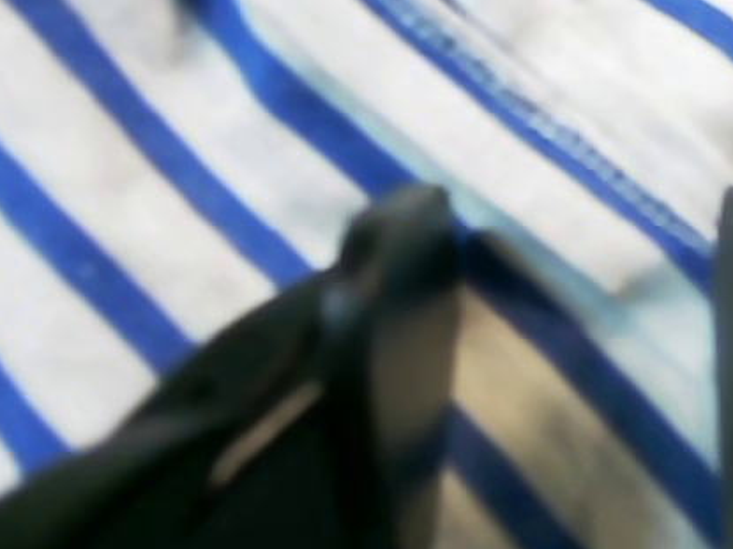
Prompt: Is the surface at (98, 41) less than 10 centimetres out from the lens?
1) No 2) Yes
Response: 1

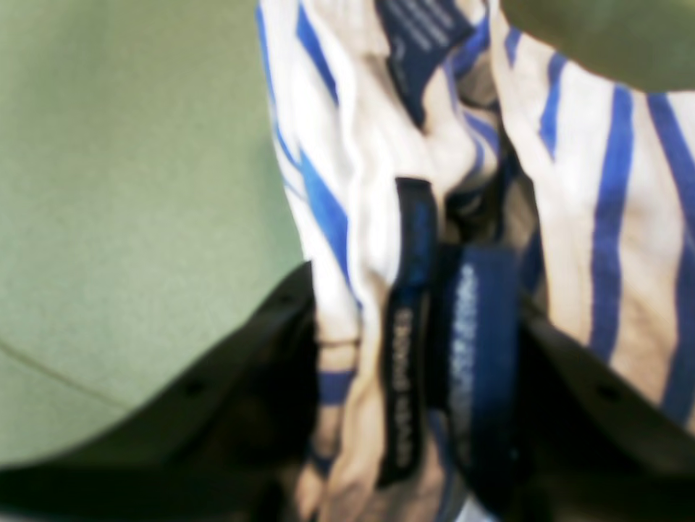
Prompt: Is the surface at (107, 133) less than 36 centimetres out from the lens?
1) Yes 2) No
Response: 1

